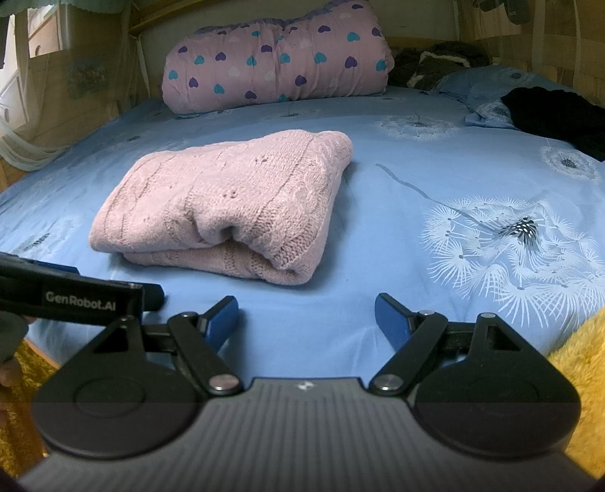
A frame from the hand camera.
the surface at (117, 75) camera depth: 115.5 cm
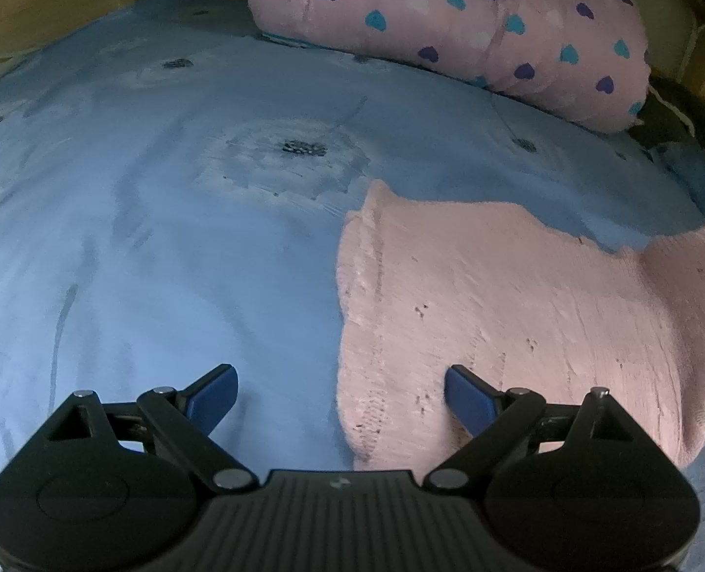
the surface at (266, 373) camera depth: 19.0 cm
